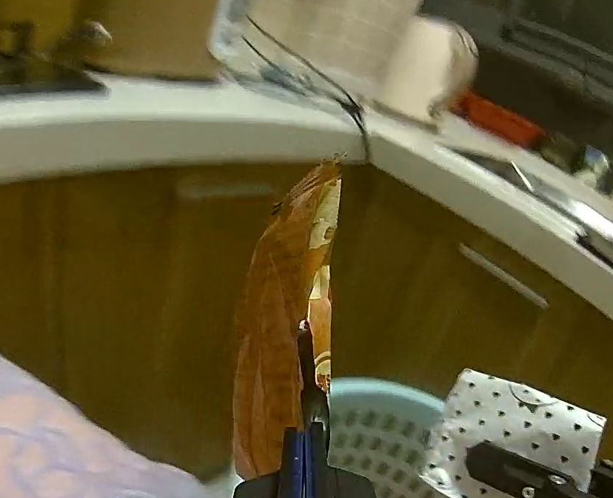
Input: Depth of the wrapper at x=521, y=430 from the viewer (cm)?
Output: It's about 18.2 cm away.
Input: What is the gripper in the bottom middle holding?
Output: An orange-brown wrapper or packet
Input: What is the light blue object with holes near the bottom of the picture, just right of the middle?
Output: It is a perforated plastic basket.
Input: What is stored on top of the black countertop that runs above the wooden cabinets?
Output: The countertop above the wooden cabinets is white, not black, and it has several containers and other items on it.
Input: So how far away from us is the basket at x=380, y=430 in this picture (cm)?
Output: Close to 41.1 cm.
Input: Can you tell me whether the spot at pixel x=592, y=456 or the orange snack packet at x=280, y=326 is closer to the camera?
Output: Looks like the orange snack packet at x=280, y=326.
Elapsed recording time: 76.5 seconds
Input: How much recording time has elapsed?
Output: 76.5 seconds
